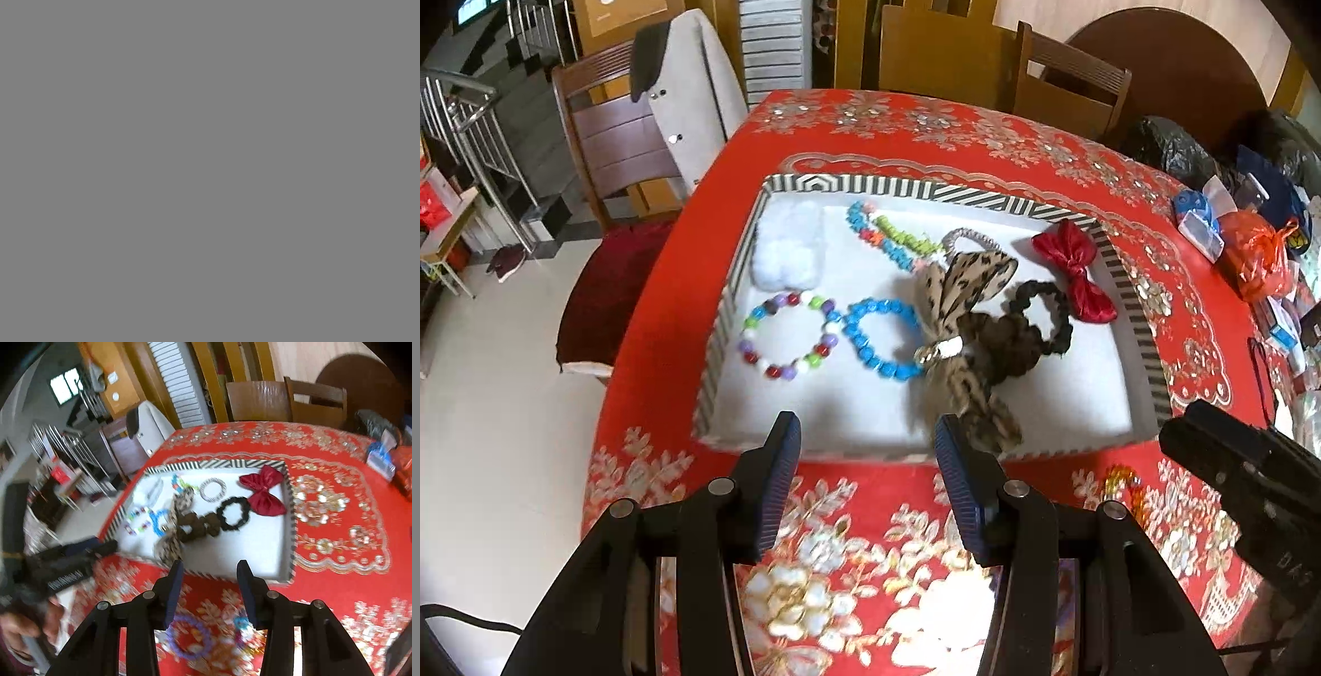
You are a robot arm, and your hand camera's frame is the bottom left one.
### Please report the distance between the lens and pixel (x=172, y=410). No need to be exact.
Somewhere near 90 cm.

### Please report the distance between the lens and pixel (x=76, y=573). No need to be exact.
Somewhere near 10 cm.

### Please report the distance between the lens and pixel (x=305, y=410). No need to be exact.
Somewhere near 56 cm.

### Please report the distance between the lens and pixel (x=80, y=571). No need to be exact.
Somewhere near 10 cm.

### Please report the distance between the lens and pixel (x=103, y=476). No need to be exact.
Somewhere near 186 cm.

